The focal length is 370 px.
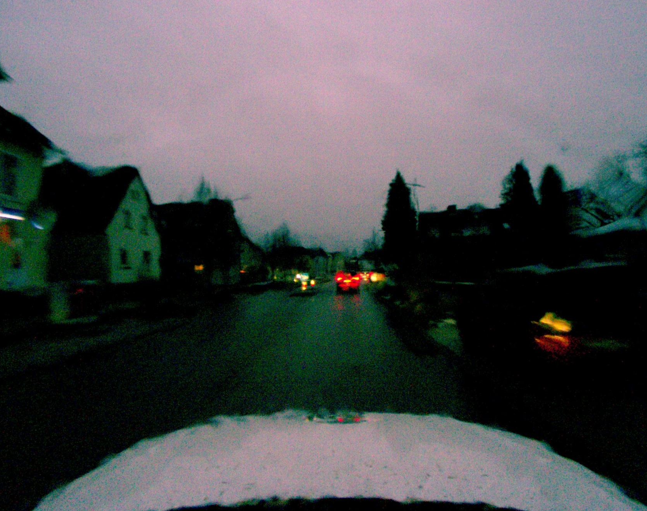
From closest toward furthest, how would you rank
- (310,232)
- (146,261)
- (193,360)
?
(193,360) → (310,232) → (146,261)

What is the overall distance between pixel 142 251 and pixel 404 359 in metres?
28.8

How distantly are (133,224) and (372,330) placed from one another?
82.6 feet

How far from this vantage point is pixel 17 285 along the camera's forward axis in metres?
18.4

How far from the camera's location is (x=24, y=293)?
52.9ft

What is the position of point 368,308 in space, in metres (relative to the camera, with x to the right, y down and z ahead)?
(1.90, 2.18, 15.43)

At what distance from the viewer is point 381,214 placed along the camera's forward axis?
39.1 metres

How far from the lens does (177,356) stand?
24.3 ft

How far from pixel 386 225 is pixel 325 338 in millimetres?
31453

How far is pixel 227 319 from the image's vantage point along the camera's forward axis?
13186mm

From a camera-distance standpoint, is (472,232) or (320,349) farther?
(472,232)

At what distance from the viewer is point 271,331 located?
989 centimetres

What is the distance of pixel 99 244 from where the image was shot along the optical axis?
25.0m

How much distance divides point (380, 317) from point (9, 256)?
1831cm

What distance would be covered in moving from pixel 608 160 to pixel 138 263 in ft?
96.4

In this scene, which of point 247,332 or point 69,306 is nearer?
point 247,332

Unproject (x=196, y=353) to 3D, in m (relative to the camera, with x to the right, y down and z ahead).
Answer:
(-2.57, 1.97, 7.57)

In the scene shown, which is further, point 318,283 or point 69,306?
point 318,283

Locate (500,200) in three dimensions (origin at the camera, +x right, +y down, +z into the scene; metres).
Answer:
(23.50, -7.16, 49.68)

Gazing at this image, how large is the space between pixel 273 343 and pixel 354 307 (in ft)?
25.9

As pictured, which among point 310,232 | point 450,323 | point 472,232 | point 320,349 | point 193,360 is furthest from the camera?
point 472,232

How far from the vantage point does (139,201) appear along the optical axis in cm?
2984

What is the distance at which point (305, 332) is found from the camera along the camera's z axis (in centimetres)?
960
